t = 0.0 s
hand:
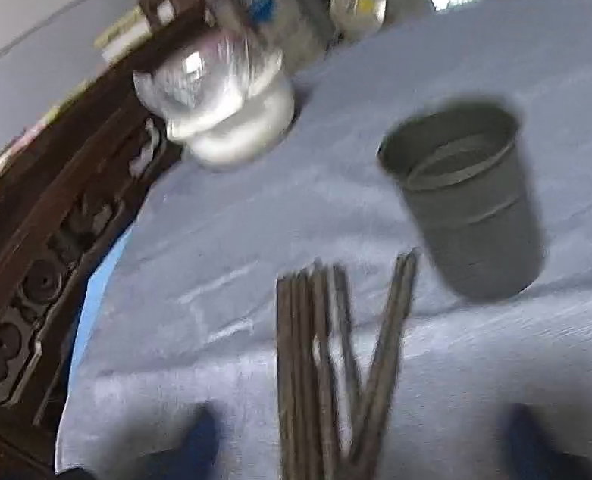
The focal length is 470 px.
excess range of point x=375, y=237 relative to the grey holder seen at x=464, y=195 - 15.1 cm
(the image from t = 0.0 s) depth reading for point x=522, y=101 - 40.2 cm
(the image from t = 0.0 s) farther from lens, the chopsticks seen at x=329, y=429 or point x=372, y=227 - Point x=372, y=227
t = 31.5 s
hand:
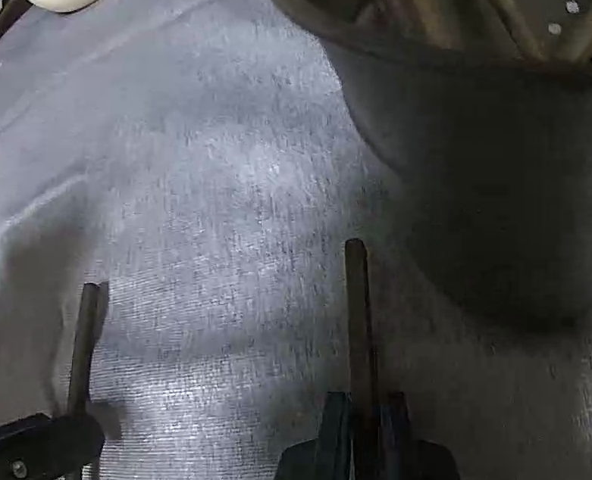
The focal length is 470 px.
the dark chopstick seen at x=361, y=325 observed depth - 13.7 cm
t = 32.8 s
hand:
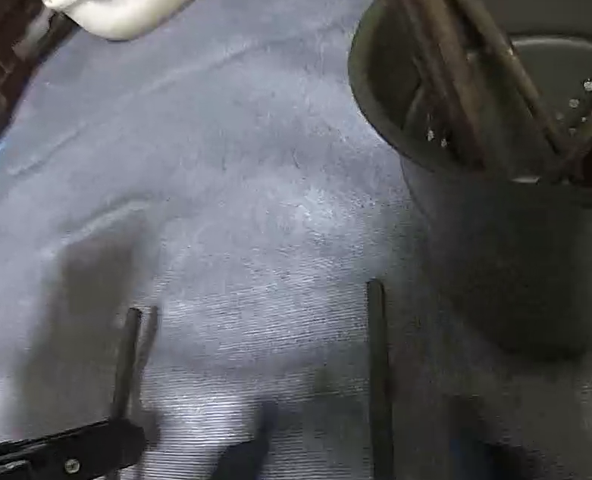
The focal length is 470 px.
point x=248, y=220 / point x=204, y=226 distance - 2.6 cm
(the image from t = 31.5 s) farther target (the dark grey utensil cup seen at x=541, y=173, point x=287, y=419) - Point x=287, y=419
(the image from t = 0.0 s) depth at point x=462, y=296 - 27.9 cm
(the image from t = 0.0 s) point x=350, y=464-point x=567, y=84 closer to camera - Point x=350, y=464
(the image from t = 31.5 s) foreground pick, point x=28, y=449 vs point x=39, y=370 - Point x=28, y=449
